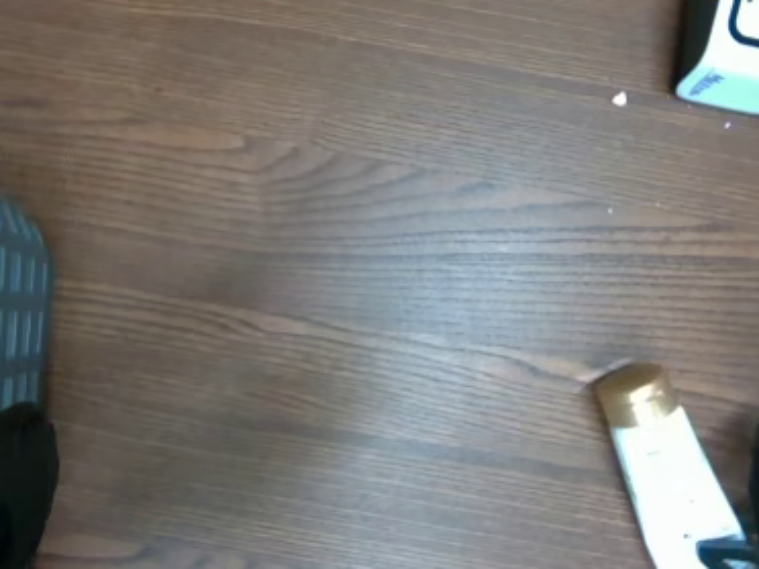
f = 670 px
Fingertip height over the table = 38.1 cm
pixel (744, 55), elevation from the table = 6.2 cm
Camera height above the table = 48.0 cm
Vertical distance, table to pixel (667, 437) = 4.4 cm
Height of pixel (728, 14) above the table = 6.8 cm
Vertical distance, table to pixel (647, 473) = 4.1 cm
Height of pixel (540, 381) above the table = 0.0 cm
